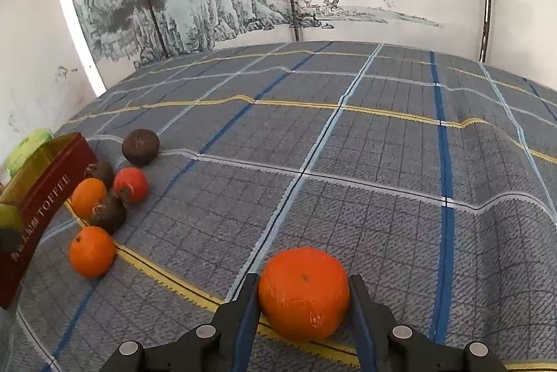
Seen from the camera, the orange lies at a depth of 98 millimeters.
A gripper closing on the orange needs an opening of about 38 millimeters.
